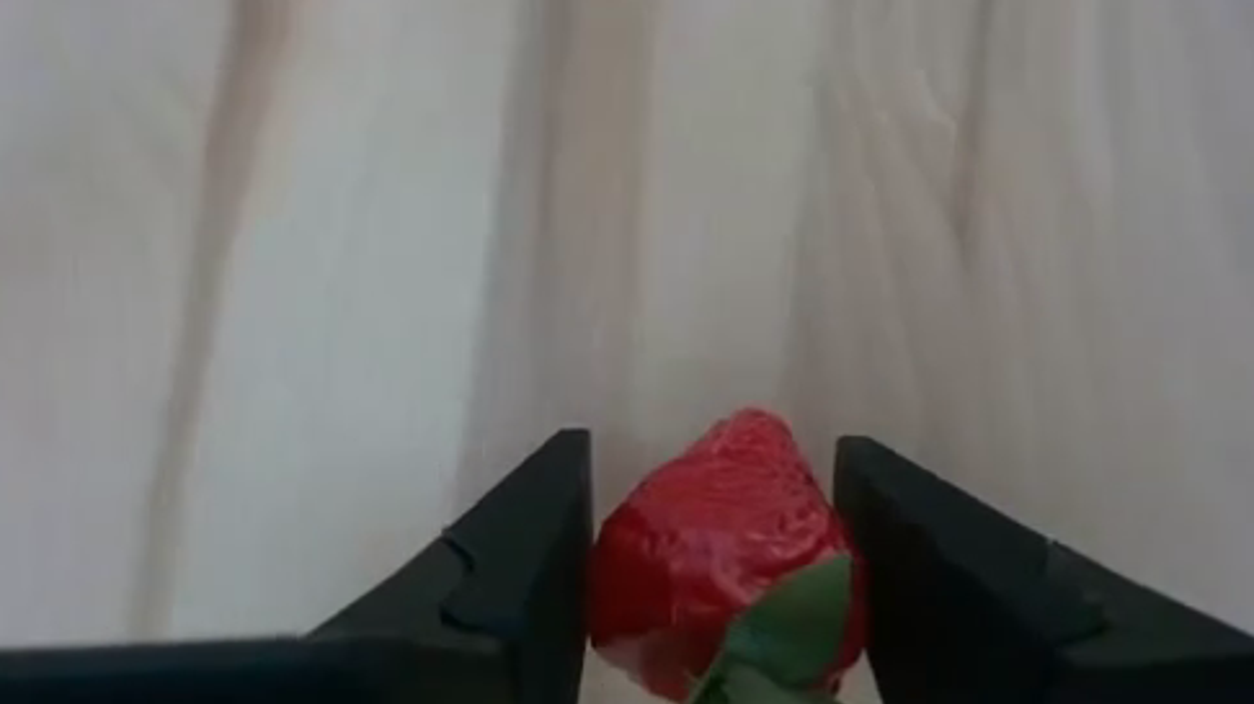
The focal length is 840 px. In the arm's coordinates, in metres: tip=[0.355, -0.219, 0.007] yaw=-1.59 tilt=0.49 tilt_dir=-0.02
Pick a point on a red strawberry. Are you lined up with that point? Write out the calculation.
Red strawberry: at (713, 558)
Where the gripper would land: (731, 480)
Offset right in the picture ≈ -0.004 m
Offset up in the picture ≈ -0.007 m
Picture right, in the arm's axes = (cos(yaw), sin(yaw)) = (cos(-1.59), sin(-1.59)) = (-0.019, -1.000)
Picture up, in the arm's axes = (-sin(yaw), cos(yaw)) = (1.000, -0.019)
Move = offset right · picture right + offset up · picture up = -0.004 · (-0.019, -1.000) + (-0.007) · (1.000, -0.019) = (-0.007, 0.004) m
New position = tip + move = (0.355, -0.219) + (-0.007, 0.004) = (0.348, -0.215) m
Length of the move = √((-0.007)² + 0.004²) = 0.008 m
Lined up (within 0.02 m)? 0.008 < 0.02, so yes
